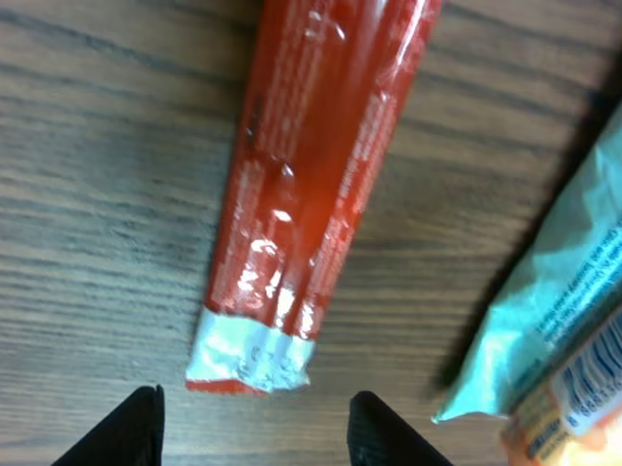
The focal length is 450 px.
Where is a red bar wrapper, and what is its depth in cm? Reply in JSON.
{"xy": [339, 46], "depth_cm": 7.9}
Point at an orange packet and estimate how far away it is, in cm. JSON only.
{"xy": [604, 437], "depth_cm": 10.6}
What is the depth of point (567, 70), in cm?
9.0
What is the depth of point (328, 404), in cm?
14.4
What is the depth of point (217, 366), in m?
0.120
